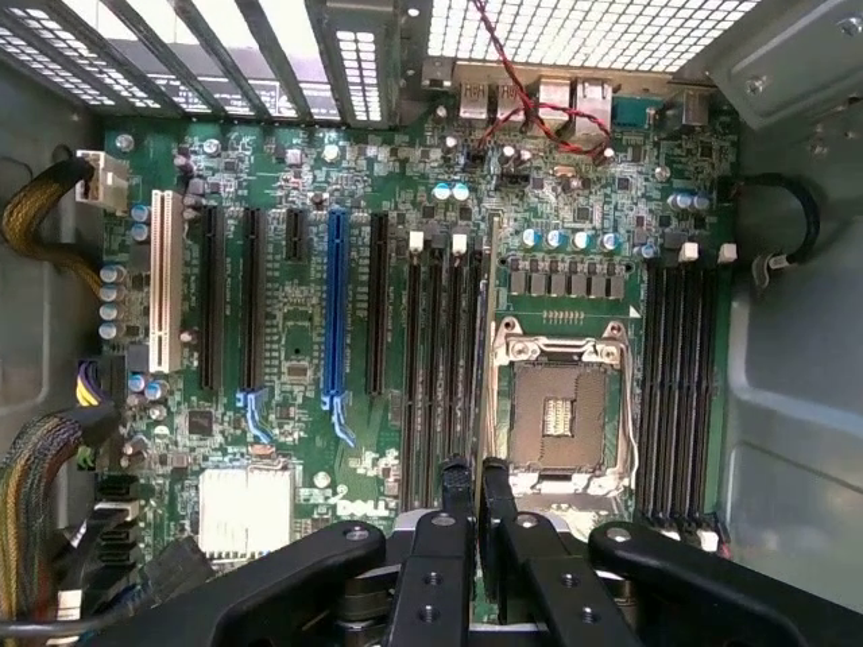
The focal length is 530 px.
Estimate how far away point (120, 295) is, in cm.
25.5
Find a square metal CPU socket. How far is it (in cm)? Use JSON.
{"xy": [560, 406], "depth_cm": 27.5}
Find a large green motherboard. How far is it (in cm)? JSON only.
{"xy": [298, 310], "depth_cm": 26.6}
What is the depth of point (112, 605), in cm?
24.0
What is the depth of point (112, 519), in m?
0.248
